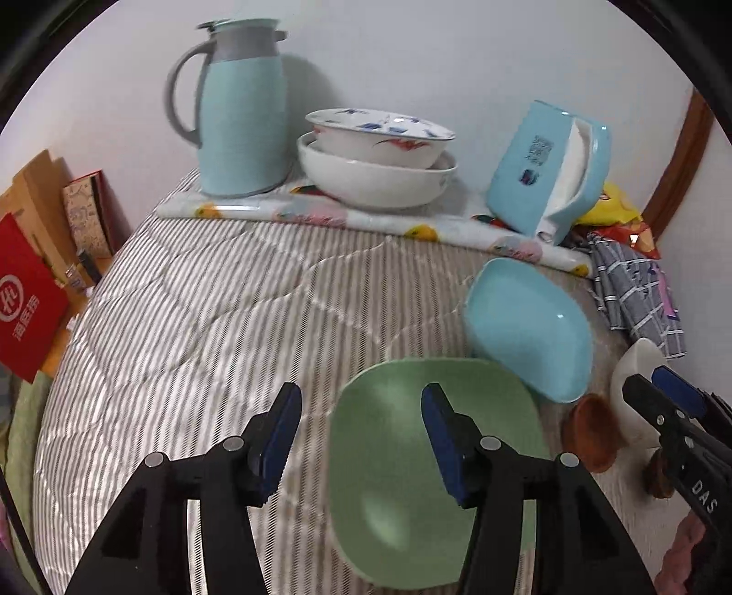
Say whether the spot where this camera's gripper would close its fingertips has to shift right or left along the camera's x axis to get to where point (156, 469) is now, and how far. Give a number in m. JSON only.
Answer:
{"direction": "left", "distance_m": 0.060}

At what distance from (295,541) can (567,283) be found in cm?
40.9

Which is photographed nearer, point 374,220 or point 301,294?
point 301,294

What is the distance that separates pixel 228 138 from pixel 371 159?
0.564ft

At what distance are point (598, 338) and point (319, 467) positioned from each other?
1.133 feet

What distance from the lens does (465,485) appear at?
0.216 ft

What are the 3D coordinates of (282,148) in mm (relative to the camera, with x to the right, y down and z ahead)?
(-103, -219, 308)

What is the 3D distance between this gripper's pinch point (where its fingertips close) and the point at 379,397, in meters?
0.045

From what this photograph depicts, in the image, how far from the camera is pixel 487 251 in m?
0.304

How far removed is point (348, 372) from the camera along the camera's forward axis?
0.664 ft

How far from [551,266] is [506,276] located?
114mm

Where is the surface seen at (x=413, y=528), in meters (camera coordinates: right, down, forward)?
(0.031, 0.125, 0.131)

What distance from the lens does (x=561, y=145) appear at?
0.232 metres

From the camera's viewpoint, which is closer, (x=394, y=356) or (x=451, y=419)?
(x=451, y=419)

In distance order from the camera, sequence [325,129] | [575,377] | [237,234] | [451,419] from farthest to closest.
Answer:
[237,234], [325,129], [575,377], [451,419]

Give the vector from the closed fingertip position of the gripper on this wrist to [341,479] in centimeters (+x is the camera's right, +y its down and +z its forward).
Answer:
(-1.1, 5.2, 0.3)

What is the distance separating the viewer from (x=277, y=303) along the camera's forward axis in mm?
231

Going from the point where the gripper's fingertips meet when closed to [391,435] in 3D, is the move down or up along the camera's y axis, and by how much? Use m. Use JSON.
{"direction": "down", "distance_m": 0.039}

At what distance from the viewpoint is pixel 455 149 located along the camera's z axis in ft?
1.261

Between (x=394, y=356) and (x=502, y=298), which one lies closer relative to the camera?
(x=394, y=356)

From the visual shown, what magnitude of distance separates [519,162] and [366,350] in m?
0.319

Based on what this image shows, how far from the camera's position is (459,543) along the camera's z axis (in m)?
0.125

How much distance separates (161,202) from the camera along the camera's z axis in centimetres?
30.3

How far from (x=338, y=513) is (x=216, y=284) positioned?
212 millimetres

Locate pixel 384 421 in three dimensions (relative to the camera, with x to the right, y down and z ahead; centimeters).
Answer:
(1.4, 6.5, 16.8)

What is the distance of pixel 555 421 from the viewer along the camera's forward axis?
19.2 cm

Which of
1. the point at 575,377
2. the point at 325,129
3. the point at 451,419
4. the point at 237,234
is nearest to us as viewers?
the point at 451,419
